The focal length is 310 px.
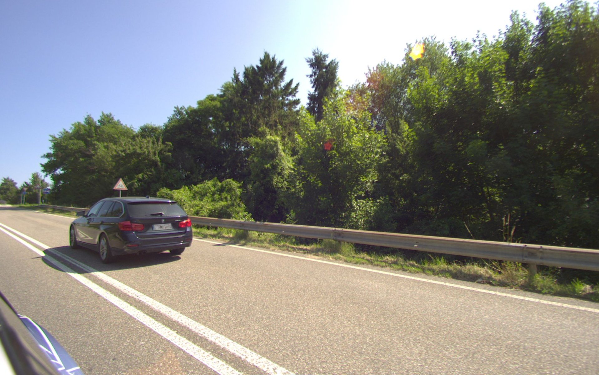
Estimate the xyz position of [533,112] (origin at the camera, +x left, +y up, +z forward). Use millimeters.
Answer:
(-7184, 2174, 9386)

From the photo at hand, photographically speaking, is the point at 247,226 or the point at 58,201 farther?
the point at 58,201

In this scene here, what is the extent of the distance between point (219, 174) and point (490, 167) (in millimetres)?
28601

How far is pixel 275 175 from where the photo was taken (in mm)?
20180

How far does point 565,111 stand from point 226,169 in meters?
30.7

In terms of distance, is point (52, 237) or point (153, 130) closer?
point (52, 237)

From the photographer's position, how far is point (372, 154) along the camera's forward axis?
12.7m

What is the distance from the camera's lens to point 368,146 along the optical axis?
1267 centimetres

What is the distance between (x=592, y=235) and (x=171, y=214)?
9958 mm

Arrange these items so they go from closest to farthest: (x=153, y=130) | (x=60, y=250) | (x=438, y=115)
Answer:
(x=60, y=250)
(x=438, y=115)
(x=153, y=130)

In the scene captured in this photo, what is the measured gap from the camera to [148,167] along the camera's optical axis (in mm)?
32719

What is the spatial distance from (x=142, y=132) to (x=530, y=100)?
42906mm

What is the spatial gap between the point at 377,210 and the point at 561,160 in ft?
19.0

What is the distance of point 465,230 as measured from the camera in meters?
10.8

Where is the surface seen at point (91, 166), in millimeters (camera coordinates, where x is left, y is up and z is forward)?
(25707, 2447, 39407)

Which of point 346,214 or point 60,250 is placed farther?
point 346,214

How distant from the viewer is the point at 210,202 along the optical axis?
22.4 m

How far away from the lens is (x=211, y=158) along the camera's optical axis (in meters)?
36.2

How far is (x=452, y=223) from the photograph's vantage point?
1123cm

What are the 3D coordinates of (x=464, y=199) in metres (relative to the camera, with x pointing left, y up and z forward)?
(-5.79, -0.43, 10.63)

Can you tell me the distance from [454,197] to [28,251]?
13611mm

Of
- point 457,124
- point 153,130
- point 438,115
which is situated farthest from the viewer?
point 153,130

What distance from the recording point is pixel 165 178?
3204 centimetres
